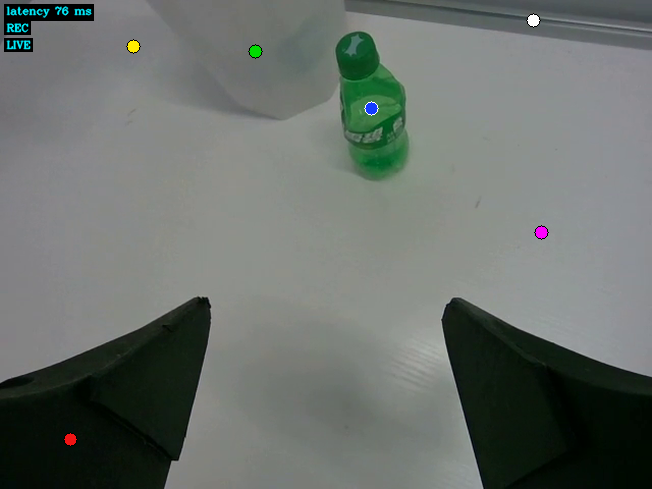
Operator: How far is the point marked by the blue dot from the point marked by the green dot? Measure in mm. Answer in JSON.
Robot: {"answer_mm": 134}
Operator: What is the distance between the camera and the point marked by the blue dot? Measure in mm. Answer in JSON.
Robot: {"answer_mm": 328}
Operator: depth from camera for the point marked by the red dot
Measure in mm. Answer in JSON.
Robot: {"answer_mm": 69}
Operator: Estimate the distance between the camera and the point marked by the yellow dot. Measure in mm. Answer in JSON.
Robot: {"answer_mm": 594}
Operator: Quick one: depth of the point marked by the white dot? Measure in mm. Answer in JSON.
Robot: {"answer_mm": 458}
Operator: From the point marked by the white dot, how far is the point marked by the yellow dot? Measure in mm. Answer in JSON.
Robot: {"answer_mm": 549}
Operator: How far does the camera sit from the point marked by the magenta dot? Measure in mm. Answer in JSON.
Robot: {"answer_mm": 372}
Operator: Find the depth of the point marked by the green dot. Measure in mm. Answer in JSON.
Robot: {"answer_mm": 373}
